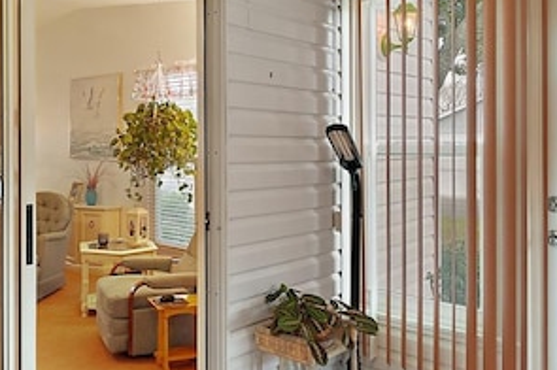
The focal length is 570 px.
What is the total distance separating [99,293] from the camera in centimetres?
397

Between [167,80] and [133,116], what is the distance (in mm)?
666

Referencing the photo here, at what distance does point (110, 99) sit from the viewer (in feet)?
18.6

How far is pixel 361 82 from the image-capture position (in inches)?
125

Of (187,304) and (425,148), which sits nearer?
(425,148)

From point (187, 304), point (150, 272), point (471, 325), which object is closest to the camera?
point (471, 325)

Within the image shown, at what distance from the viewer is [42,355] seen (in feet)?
12.3

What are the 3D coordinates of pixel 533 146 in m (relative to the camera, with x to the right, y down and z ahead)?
(1.09, -0.18, 2.75)

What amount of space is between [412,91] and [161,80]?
2689 millimetres

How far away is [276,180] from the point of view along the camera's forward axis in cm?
285

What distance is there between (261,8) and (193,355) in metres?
2.26

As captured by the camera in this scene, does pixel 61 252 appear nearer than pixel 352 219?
No

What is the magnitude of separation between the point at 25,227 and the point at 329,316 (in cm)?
142

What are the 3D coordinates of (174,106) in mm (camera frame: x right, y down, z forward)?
(-876, -656, 4684)

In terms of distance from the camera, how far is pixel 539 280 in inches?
110

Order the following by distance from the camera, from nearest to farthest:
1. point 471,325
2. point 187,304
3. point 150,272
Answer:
point 471,325
point 187,304
point 150,272

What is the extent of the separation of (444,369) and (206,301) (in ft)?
4.18

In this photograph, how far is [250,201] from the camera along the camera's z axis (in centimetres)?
268

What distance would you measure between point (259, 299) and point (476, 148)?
1219 millimetres

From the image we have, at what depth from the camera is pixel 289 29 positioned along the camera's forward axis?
9.52 ft

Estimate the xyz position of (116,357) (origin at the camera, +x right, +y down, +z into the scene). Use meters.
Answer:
(-1.10, 1.16, 3.79)

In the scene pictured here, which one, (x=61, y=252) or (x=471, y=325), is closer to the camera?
(x=471, y=325)

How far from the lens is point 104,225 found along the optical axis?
18.6 ft
